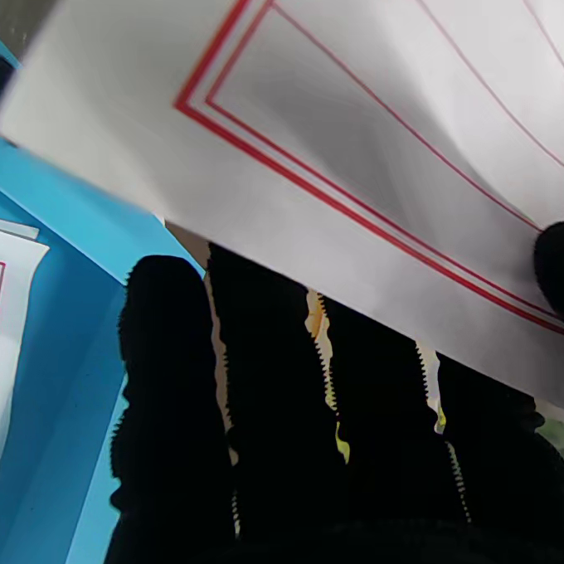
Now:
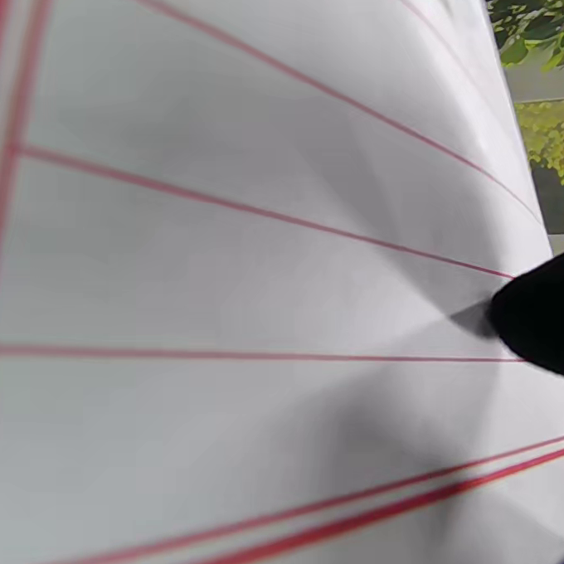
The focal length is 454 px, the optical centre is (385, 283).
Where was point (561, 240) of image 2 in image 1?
out of view
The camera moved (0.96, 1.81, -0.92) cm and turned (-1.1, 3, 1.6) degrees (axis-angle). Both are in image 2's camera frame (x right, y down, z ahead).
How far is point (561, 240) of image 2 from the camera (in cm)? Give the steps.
In image 1: out of view, so can't triangulate
Depth by eye: about 51.7 cm
